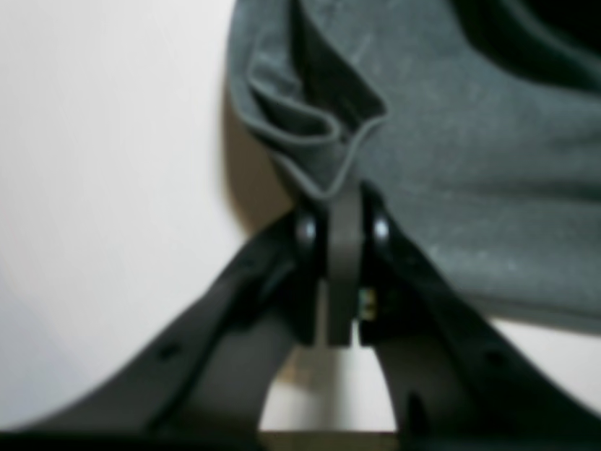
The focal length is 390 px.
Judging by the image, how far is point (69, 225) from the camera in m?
0.114

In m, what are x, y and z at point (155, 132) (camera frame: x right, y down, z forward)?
(-0.039, -0.025, 0.111)

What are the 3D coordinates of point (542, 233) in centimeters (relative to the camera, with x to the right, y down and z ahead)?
(8.6, 0.3, 13.2)

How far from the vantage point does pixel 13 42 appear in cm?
10.6

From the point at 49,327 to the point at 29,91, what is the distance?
2.57 inches

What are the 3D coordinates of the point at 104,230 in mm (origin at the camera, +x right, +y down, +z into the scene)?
(-55, 1, 114)

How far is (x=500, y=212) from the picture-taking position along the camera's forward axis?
0.133 meters

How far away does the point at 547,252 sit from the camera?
0.432 feet

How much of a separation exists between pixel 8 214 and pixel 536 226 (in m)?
0.164

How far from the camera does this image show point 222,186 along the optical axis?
114 millimetres

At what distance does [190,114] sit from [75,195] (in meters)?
0.039

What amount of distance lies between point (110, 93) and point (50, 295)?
2.34 inches

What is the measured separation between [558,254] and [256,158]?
10.9 centimetres

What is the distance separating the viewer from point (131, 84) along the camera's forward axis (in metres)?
0.108

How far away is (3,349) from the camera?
119 mm

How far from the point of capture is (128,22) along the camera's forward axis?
0.106 metres

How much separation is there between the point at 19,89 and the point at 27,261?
0.152ft

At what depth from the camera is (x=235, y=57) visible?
108 millimetres
